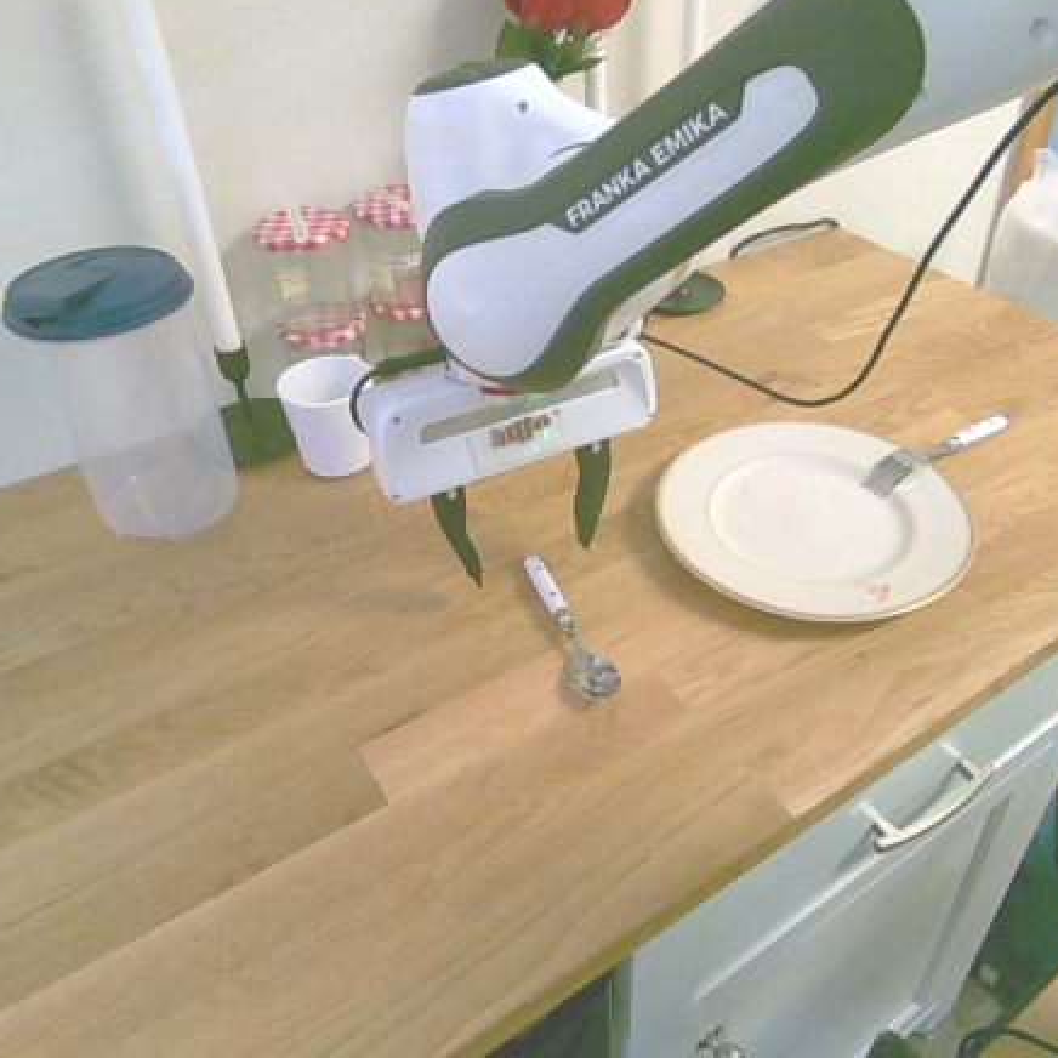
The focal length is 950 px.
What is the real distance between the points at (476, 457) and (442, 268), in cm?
21.0
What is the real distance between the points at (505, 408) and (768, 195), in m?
0.295
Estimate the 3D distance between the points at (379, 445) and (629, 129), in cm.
29.0
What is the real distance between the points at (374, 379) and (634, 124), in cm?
27.2
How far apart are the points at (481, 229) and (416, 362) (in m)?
0.184
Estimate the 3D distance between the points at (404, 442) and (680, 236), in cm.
27.7
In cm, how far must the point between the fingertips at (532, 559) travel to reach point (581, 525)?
4.5
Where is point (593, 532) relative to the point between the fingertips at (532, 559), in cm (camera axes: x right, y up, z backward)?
4.6, 2.0, 0.2
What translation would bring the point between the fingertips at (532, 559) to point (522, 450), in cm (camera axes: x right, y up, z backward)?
-0.3, 8.0, 7.7
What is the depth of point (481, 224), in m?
0.423
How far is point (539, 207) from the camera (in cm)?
40.5
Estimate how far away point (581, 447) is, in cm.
67.3
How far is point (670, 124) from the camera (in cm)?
36.4
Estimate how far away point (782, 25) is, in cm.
33.4
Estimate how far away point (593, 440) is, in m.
0.668
